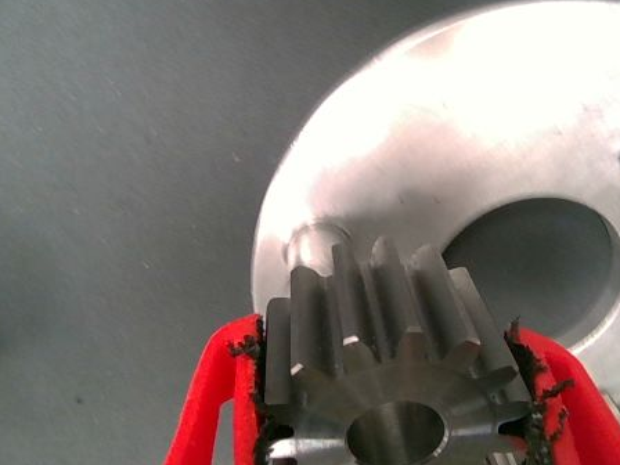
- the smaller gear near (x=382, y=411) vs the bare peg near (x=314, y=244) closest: the smaller gear
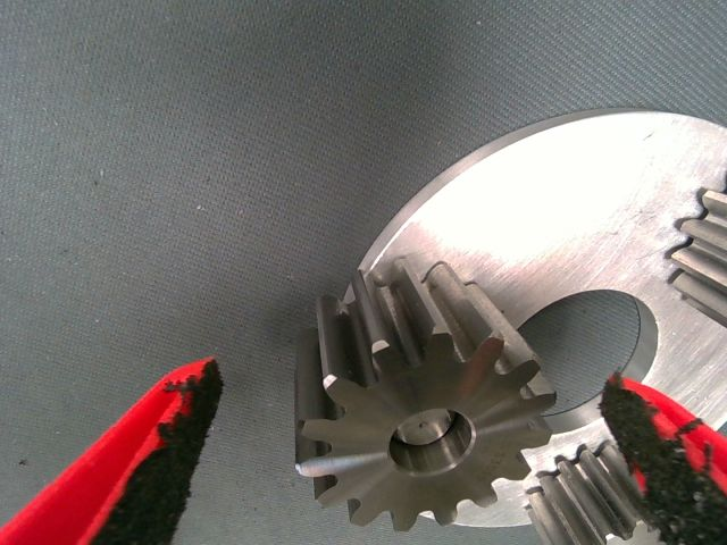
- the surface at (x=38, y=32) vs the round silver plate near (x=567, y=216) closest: the surface at (x=38, y=32)
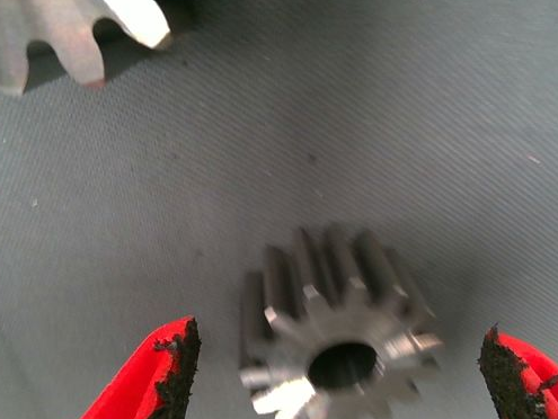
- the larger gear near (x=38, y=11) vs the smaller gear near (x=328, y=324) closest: the larger gear
